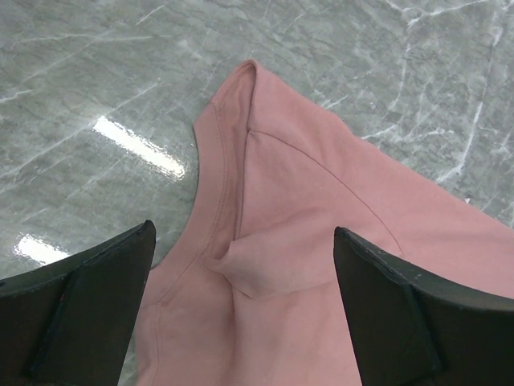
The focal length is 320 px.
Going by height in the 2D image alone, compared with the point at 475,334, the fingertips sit higher.
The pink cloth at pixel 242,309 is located 161 mm from the end effector's fingertips.
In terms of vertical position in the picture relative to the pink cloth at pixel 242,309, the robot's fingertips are further up.
